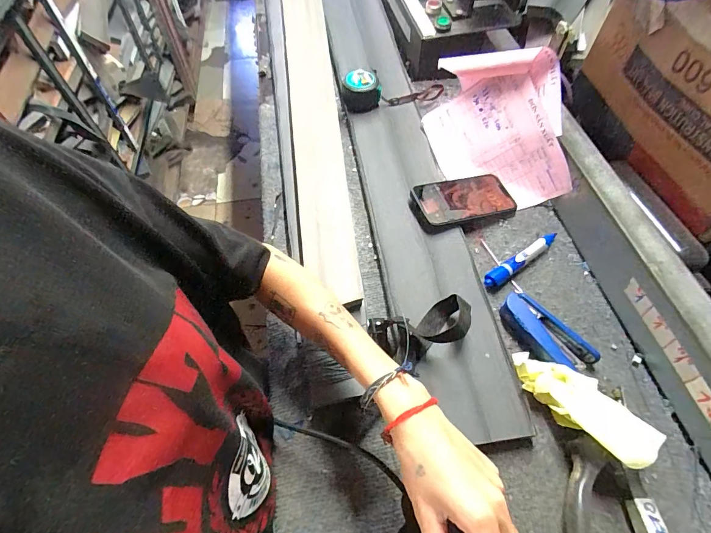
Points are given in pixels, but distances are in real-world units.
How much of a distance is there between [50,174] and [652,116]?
60.9cm

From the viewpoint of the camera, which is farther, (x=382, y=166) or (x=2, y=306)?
(x=382, y=166)

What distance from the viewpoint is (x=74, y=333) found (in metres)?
0.187

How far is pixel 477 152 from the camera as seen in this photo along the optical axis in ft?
1.853

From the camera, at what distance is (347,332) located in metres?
0.329

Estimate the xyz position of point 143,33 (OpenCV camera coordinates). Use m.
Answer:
(-0.839, -0.924, 1.469)

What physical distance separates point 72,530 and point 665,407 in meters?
0.502

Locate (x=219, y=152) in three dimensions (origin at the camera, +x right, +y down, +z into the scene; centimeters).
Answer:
(-72.7, -61.2, 198.7)

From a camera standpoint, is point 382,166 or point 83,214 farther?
point 382,166

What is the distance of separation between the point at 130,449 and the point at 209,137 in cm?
209.8

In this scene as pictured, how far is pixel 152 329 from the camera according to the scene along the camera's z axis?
0.218 metres

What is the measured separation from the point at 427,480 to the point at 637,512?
0.231m

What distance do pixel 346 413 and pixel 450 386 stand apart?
113mm

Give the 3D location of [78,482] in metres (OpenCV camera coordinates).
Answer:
(-0.128, 0.100, 0.171)

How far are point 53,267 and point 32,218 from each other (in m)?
0.030

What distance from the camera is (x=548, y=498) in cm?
35.2

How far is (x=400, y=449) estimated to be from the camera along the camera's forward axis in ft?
0.890

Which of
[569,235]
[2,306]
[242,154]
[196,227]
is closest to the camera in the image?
[2,306]

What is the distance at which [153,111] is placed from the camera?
146.5cm

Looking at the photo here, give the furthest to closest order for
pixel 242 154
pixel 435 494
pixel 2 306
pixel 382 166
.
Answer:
pixel 242 154
pixel 382 166
pixel 435 494
pixel 2 306

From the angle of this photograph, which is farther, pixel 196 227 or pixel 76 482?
pixel 196 227

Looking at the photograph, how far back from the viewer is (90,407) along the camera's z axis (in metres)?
0.184

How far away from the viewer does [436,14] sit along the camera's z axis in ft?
2.187
